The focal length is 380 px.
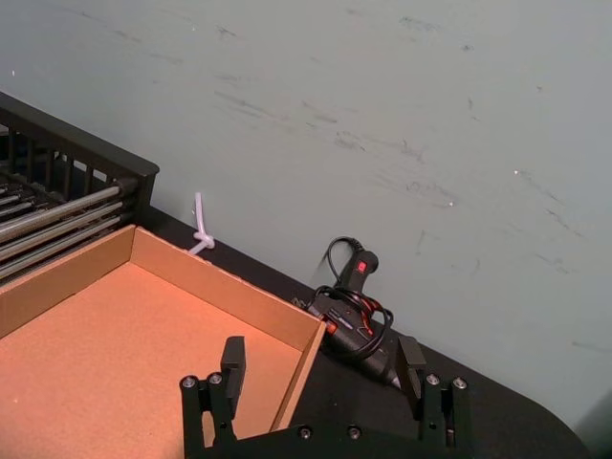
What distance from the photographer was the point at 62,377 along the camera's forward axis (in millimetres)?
242

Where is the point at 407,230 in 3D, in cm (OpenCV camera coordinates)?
(10.2, -0.4, 38.7)

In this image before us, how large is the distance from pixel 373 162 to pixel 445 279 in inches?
5.67

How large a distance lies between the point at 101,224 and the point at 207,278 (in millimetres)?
100

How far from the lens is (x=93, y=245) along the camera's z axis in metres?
0.303

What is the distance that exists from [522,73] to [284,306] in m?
0.282

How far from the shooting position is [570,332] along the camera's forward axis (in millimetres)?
375

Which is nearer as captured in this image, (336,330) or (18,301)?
(18,301)

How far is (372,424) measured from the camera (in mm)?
298

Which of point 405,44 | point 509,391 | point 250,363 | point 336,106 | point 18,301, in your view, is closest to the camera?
point 18,301

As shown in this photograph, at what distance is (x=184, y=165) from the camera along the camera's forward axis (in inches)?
17.37

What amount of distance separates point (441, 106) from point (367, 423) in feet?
0.914

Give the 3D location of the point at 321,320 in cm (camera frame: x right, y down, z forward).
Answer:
(1.2, 7.4, 32.8)

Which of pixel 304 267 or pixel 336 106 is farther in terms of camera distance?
pixel 304 267

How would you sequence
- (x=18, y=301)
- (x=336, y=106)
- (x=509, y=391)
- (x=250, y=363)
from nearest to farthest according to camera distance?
(x=18, y=301) → (x=250, y=363) → (x=336, y=106) → (x=509, y=391)

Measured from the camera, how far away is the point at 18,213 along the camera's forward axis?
35.3 cm

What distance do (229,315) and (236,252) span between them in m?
0.109

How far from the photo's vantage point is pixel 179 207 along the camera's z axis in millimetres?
462

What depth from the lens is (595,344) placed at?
372 mm

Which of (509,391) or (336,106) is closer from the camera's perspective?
(336,106)

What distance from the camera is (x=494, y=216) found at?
35.7 cm

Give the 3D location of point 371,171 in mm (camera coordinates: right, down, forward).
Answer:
(63, -64, 377)

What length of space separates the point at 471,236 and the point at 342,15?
241 millimetres
